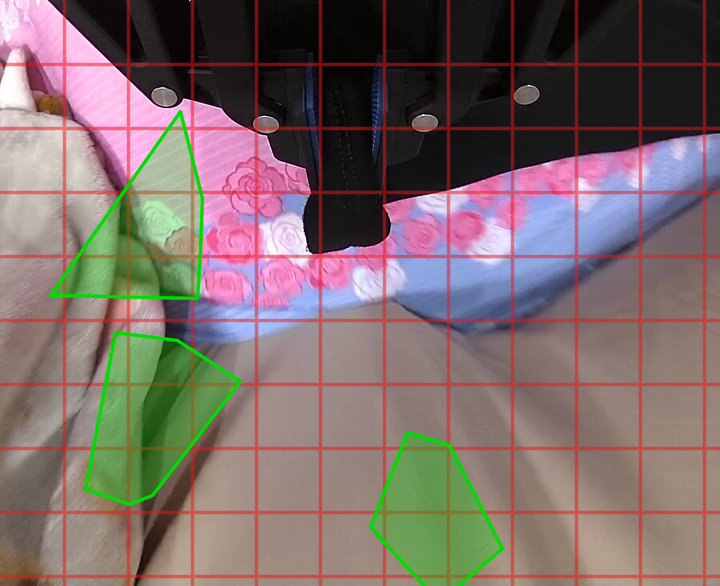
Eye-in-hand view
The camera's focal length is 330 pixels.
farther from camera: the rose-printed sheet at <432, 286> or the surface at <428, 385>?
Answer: the rose-printed sheet at <432, 286>
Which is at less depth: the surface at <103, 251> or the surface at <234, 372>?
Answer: the surface at <103, 251>
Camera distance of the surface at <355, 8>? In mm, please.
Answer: 102 mm
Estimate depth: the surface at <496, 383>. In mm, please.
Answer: 189 mm
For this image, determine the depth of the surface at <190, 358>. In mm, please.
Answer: 236 mm
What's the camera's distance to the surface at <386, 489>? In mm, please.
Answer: 144 mm
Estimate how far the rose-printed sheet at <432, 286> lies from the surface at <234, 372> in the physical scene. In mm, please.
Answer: 161 mm
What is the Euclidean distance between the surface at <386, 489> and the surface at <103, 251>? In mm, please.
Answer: 189 mm
